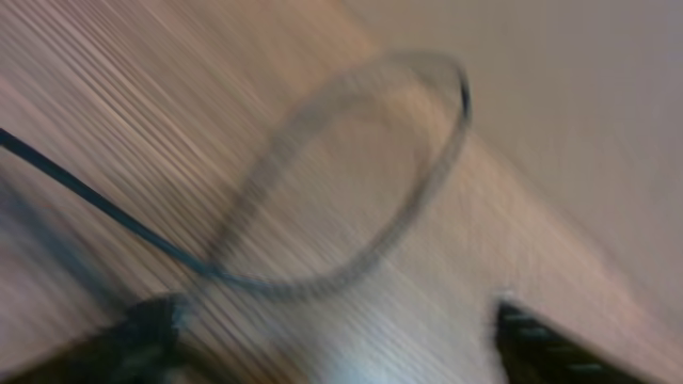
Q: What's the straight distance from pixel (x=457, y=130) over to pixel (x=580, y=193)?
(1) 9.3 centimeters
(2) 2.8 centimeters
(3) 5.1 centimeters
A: 1
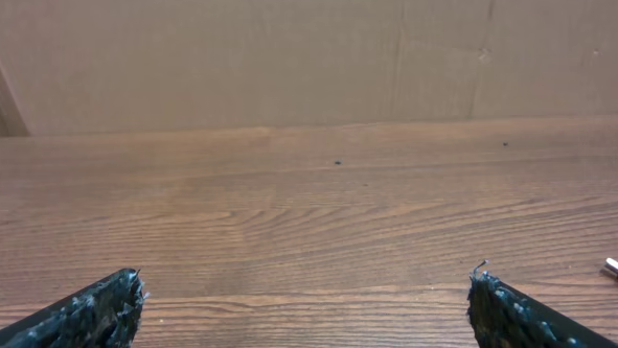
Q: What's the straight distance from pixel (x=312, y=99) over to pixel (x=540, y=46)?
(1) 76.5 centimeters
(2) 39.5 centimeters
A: 2
